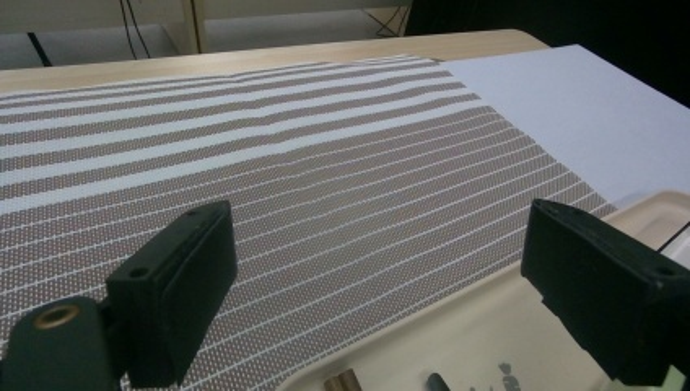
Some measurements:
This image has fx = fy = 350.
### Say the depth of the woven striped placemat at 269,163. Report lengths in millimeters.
approximately 249 mm

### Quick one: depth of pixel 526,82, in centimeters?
approximately 41 cm

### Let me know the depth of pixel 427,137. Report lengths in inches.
approximately 12 in

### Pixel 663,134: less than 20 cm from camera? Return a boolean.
false

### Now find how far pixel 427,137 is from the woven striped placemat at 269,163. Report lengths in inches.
approximately 5 in

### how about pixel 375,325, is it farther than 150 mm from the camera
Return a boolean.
true

